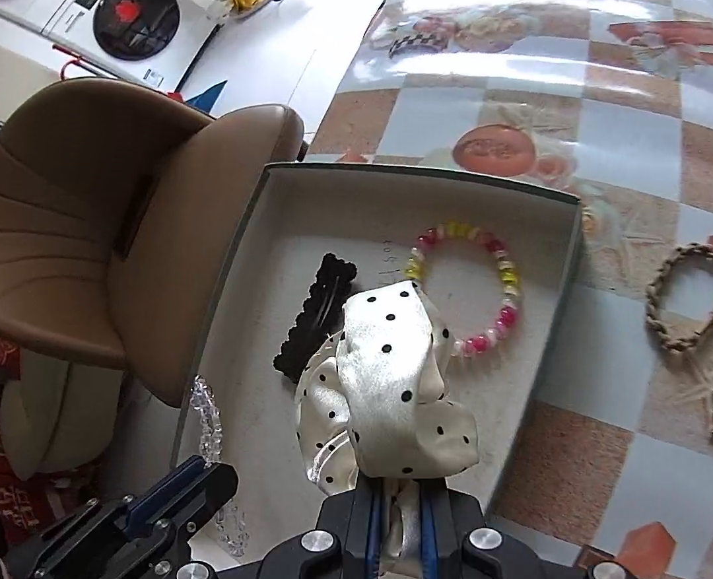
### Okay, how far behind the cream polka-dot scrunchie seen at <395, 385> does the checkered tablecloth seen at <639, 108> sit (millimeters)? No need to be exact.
about 95 millimeters

